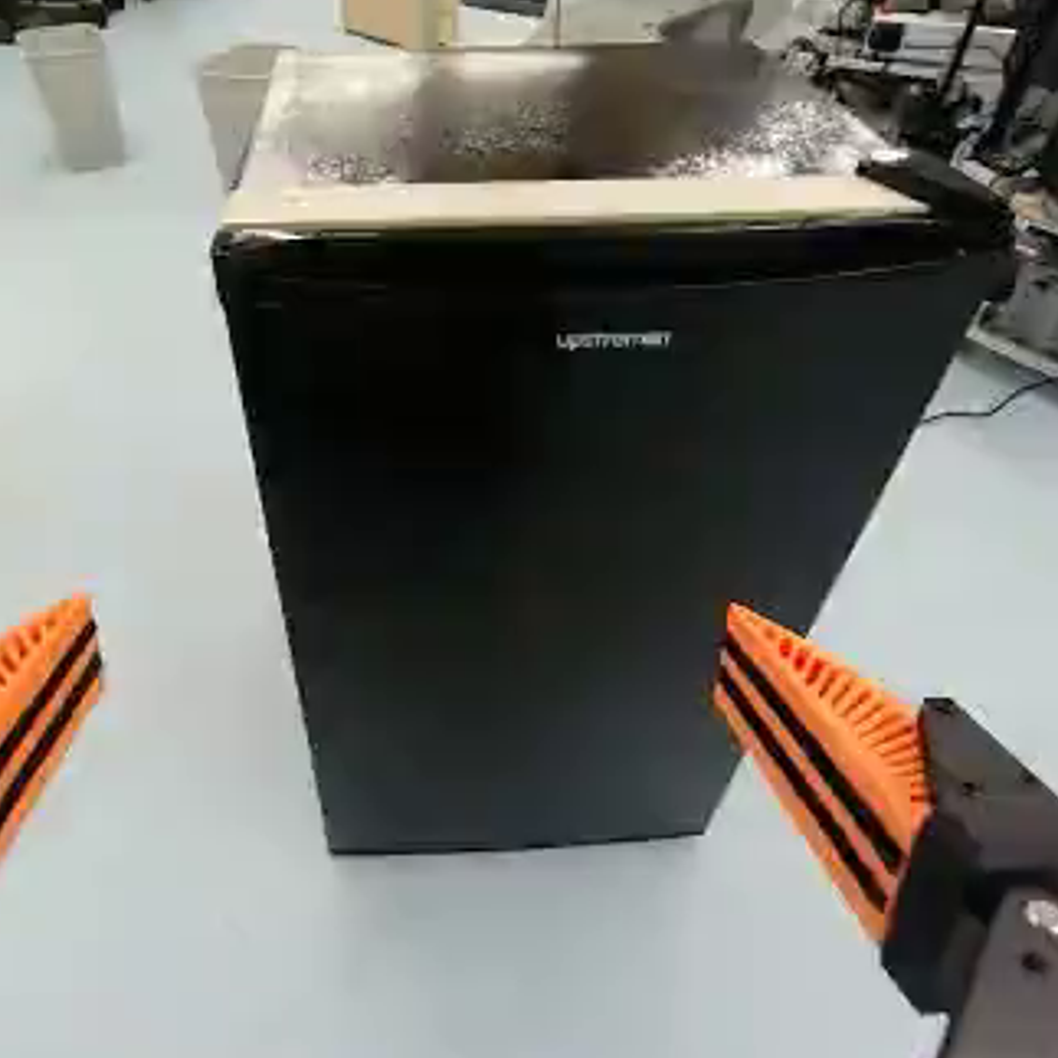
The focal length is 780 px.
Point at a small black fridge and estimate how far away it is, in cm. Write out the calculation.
Pixel: (561, 515)
Edges: (255, 459), (912, 433)
Span in the image = √((912 - 255)² + (459 - 433)²) = 658 px
True span ≈ 45.6 cm
Distance = focal length · true span / span in the image = 780 · 45.6 / 658 = 54.1 cm
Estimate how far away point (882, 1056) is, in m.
0.777
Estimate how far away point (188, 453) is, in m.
1.482
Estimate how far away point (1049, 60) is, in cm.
236.2
